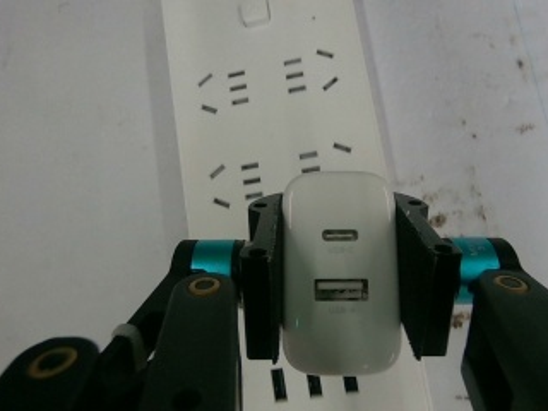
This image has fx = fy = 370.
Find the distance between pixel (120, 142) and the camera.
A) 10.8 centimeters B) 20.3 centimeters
B
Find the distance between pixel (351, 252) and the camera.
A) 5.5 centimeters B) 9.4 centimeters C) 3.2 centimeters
B
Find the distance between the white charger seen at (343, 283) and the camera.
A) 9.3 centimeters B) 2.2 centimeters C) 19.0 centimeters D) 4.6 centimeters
A
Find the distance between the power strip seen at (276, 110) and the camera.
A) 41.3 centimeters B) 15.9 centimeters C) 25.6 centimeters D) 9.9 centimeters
B
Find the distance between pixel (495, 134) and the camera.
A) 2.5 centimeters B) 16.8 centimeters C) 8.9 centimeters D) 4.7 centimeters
B
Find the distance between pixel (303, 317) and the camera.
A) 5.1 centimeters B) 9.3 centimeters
B
